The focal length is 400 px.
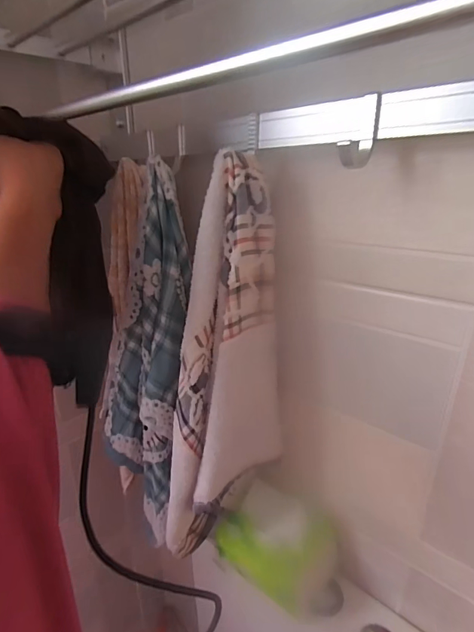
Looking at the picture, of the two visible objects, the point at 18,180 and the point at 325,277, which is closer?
the point at 18,180

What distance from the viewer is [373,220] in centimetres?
37.6

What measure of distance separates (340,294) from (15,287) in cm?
29.4

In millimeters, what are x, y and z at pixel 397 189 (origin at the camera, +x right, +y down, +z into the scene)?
(135, -105, 356)

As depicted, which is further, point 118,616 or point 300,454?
point 118,616

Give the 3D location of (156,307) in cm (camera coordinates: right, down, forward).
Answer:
(-9.8, -0.7, 46.9)

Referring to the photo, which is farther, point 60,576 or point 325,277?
point 325,277

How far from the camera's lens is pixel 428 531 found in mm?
398

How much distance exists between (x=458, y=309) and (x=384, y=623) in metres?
0.387

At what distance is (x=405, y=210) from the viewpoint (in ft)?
1.166

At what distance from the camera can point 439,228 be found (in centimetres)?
34.0

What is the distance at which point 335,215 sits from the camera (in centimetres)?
39.6

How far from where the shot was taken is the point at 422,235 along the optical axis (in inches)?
13.78

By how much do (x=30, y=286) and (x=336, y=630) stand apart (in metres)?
0.524

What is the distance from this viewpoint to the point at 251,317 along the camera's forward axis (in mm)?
416

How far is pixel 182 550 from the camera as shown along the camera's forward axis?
19.71 inches

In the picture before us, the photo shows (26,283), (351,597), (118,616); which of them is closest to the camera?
(26,283)

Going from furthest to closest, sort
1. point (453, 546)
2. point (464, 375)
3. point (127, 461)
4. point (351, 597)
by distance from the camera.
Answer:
point (127, 461) → point (351, 597) → point (453, 546) → point (464, 375)

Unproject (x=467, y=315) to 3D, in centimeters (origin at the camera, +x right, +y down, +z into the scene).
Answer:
(18.9, 0.2, 33.6)

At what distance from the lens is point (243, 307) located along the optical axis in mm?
405

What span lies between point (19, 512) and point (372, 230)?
35.0cm

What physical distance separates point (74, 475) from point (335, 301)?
0.550 meters

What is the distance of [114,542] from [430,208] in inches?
34.51
